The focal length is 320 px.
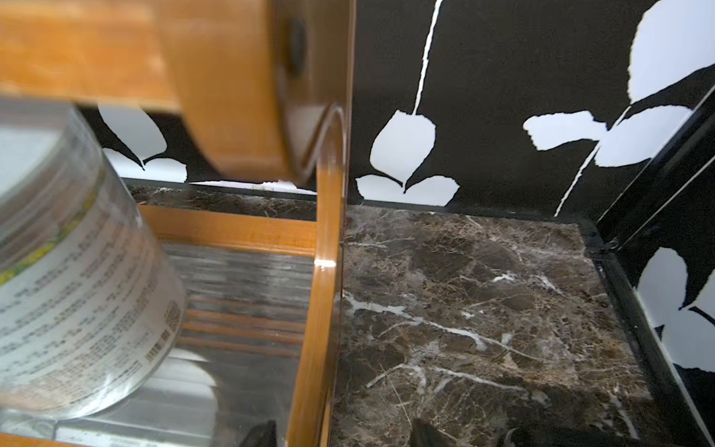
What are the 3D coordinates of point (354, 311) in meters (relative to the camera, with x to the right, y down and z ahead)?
(-0.004, 0.088, 0.337)

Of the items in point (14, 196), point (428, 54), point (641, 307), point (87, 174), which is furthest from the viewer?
point (641, 307)

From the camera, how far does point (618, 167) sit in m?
0.417

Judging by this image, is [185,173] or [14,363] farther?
[185,173]

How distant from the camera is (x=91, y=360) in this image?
106 mm

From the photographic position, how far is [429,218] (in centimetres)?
43.3

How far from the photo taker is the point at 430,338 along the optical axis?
12.72 inches

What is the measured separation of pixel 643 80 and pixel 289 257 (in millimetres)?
394

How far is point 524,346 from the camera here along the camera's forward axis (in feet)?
1.068

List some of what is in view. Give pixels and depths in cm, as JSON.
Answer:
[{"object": "jar", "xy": [7, 266], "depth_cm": 7.5}]

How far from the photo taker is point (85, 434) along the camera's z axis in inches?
4.72

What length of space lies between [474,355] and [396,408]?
0.311 ft

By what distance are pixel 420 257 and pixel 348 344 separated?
0.444ft

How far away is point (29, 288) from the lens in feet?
0.265

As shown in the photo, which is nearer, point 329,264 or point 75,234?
point 75,234

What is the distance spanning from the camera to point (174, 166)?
0.451m

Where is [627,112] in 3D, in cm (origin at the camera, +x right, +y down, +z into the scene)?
(28.7, -10.9, 37.3)
